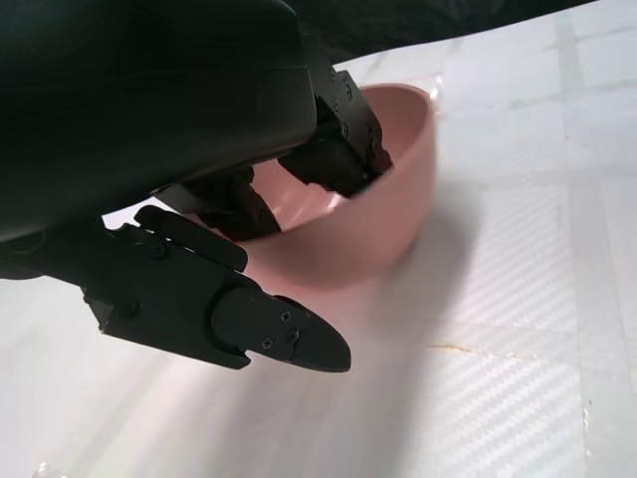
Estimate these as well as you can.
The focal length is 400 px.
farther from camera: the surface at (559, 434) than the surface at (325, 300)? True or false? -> False.
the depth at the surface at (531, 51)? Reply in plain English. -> That's 32.0 cm.
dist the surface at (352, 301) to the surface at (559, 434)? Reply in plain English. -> Estimated: 9.1 cm.
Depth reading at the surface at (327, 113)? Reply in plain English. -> The camera is 11.1 cm from the surface at (327, 113).
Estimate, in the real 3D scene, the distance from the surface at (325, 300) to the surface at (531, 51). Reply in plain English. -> Around 28.3 cm, point to point.
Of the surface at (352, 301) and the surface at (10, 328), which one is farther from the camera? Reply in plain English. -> The surface at (10, 328) is the farther one.
